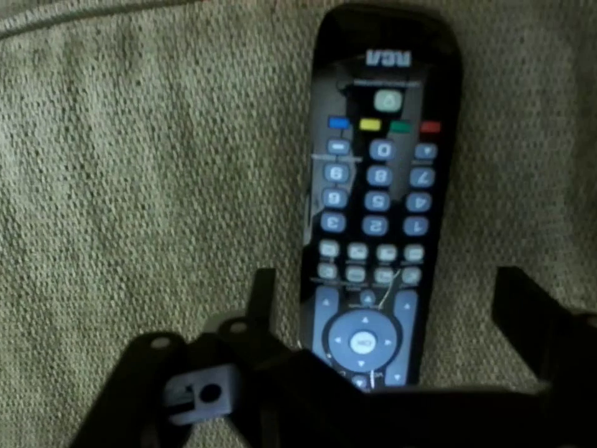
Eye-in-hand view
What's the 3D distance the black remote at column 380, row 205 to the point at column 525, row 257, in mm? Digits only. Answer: 78
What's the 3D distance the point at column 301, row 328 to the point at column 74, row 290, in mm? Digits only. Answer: 101
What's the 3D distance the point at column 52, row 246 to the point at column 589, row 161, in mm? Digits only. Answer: 219
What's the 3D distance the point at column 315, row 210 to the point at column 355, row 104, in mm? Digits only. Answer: 37
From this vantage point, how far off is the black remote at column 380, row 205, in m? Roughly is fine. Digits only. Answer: 0.15
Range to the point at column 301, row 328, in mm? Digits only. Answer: 173
